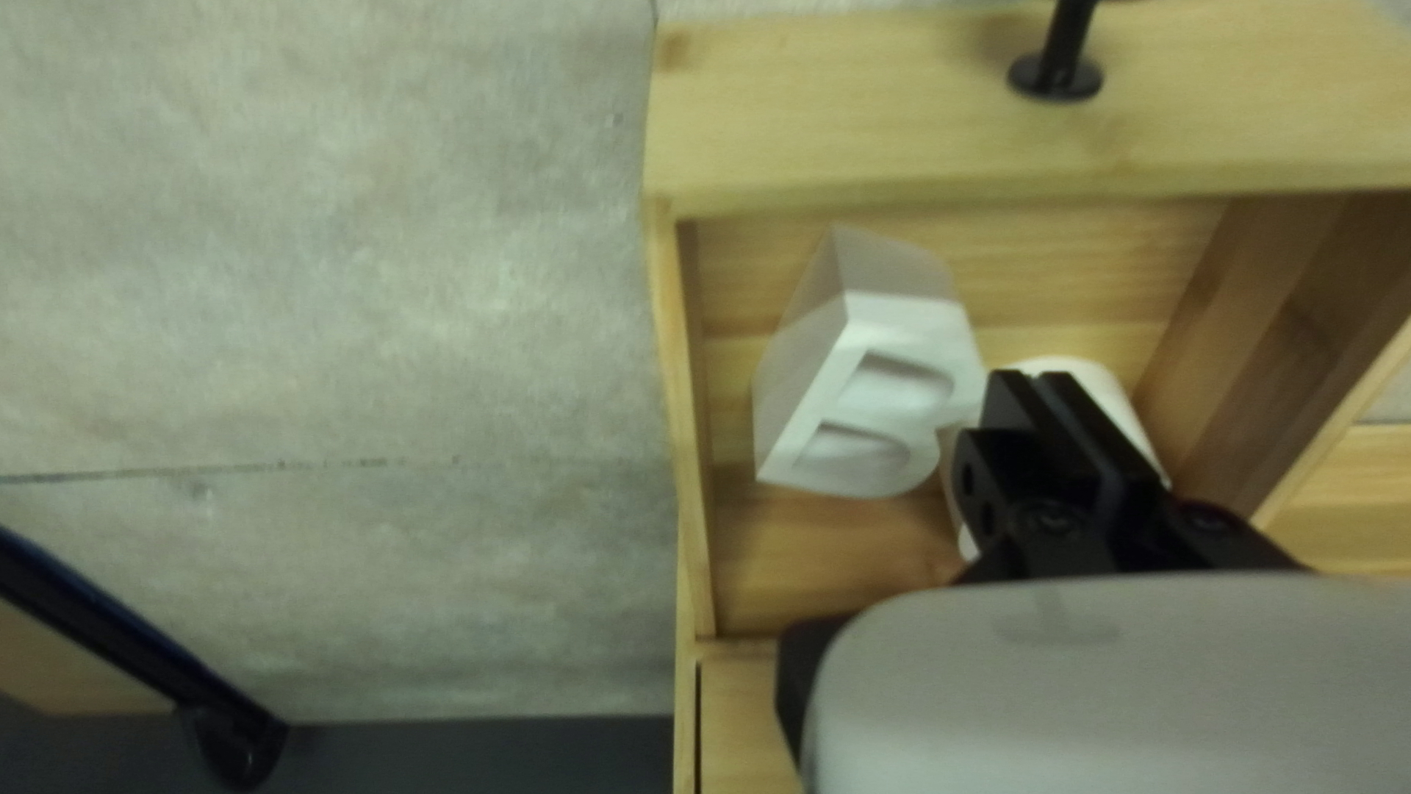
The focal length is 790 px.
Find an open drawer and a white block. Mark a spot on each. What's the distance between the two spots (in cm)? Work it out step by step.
Open drawer: at (681, 441), depth ~ 18.0 cm
White block: at (882, 315), depth ~ 19.1 cm
Offset across the image ~ 5.7 cm
Depth offset = 19.1 - 18.0 = 1.1 cm
Distance = sqrt(offset across the image**2 + depth offset**2) = sqrt(5.7**2 + 1.1**2) = 5.8 cm
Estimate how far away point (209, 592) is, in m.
0.397
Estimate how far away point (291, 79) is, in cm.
18.9
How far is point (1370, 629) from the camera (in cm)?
7.6
